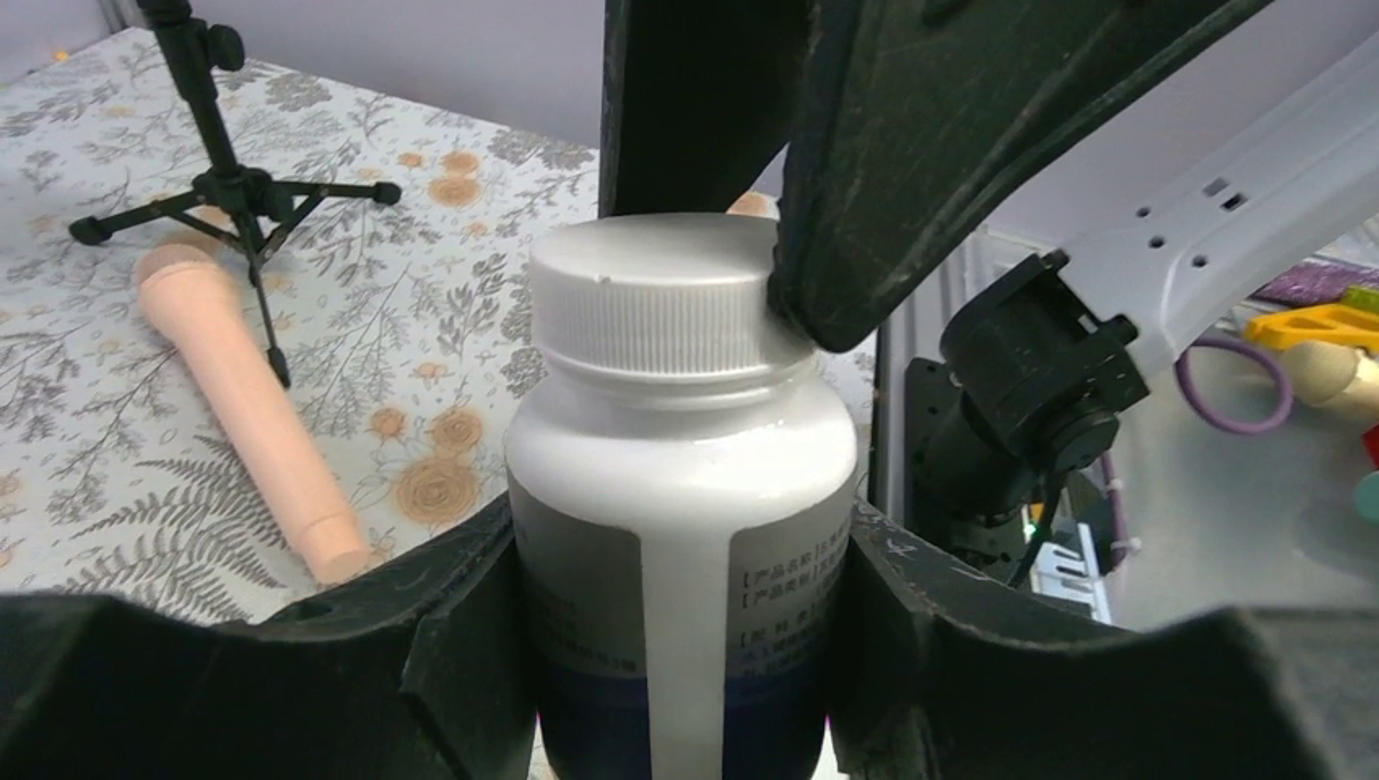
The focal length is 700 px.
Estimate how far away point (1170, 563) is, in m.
0.422
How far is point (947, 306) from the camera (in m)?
0.556
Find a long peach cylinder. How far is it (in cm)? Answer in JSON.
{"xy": [244, 405], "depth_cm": 35.3}
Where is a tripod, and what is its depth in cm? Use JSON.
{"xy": [228, 179], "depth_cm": 40.6}
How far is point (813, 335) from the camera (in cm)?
7.7
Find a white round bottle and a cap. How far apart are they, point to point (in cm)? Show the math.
White round bottle: pixel (683, 488), depth ≈ 8.0 cm
Cap: pixel (667, 309), depth ≈ 7.6 cm
Gap in the image plane ≈ 2.0 cm
Depth gap = 8.0 − 7.6 = 0.4 cm
Straight-line distance = √(gap in the image plane² + depth gap²) = √(2.0² + 0.4²) = 2.0 cm
